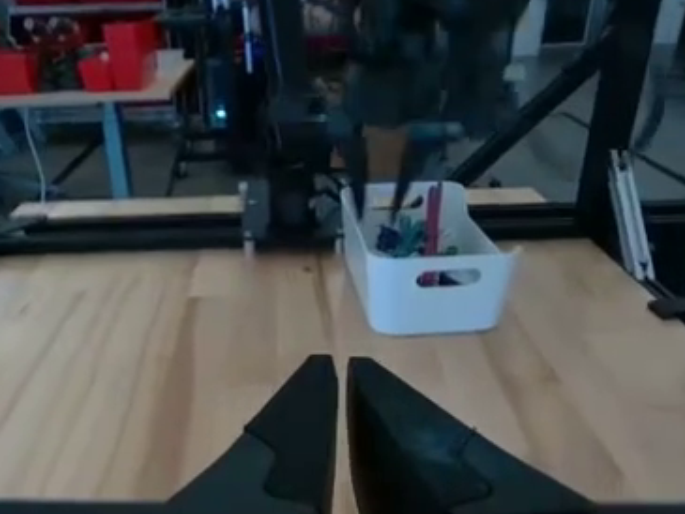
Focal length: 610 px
Input: Note to self: check how much farther the spot at pixel (258,347) is from the camera than the spot at pixel (378,81).
a) 3.2 inches b) 0.8 inches c) 1.6 inches
Output: a) 3.2 inches
Input: Distance of the bin located at (441,289) from the lens?
a) 46.4 inches b) 10.5 inches c) 5.0 inches d) 22.1 inches
Output: d) 22.1 inches
Input: Can you tell how far the spot at pixel (310,151) is from the camera?
a) 27.1 inches b) 12.9 inches
Output: a) 27.1 inches
Input: Is the separation between the spot at pixel (66,246) and the camera under 20 inches?
a) Yes b) No
Output: b) No
Input: What depth does the camera see the spot at pixel (293,498) at?
a) 4.8 inches b) 2.3 inches
Output: b) 2.3 inches
Input: The bin located at (441,289) and the spot at pixel (411,216): distance?
a) 2.9 inches b) 1.5 inches c) 5.5 inches
Output: c) 5.5 inches
